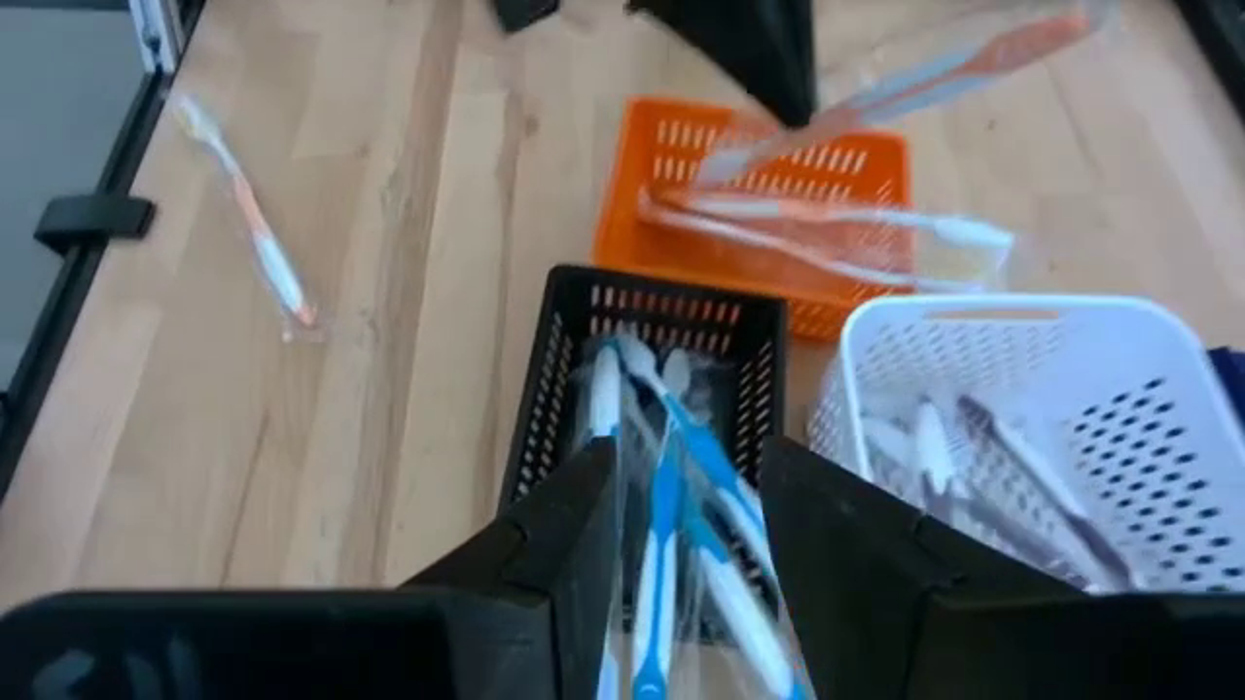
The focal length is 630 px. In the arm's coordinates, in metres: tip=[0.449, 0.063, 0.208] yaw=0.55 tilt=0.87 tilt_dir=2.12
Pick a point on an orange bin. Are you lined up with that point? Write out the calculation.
Orange bin: at (860, 175)
Spot straight below the gripper: (657, 589)
Error right in the picture ≈ 0.117 m
Error up in the picture ≈ 0.214 m
Picture right, in the arm's axes = (cos(yaw), sin(yaw)) = (cos(0.55), sin(0.55)) = (0.853, 0.523)
Picture up, in the arm's axes = (-sin(yaw), cos(yaw)) = (-0.523, 0.853)
Move = error right · picture right + error up · picture up = 0.117 · (0.853, 0.523) + 0.214 · (-0.523, 0.853) = (-0.012, 0.244) m
Goal = tip + move = (0.449, 0.063) + (-0.012, 0.244) = (0.437, 0.307) m
Length of the move = √((-0.012)² + 0.244²) = 0.244 m
Lined up (within 0.02 m)? 0.244 ≥ 0.02, so no
